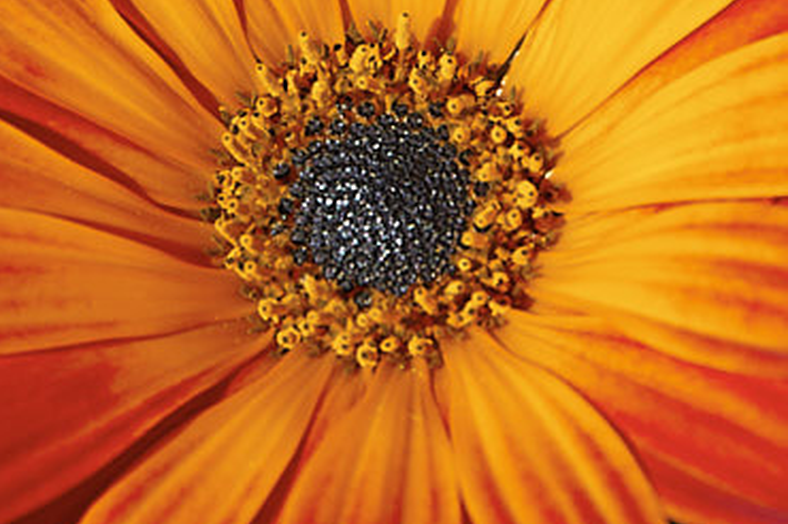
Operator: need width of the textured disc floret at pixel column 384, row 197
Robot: 1.7 centimeters
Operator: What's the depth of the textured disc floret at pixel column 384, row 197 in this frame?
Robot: 15.5 centimeters
